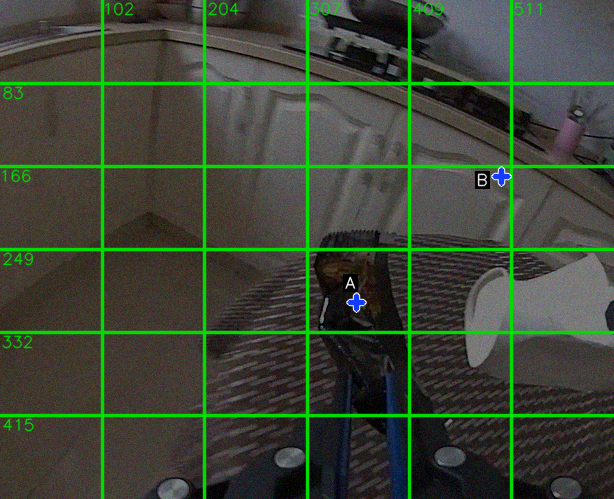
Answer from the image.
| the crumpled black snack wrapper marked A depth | 0.13 meters |
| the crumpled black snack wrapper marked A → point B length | 0.82 meters |
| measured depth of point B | 0.79 meters |
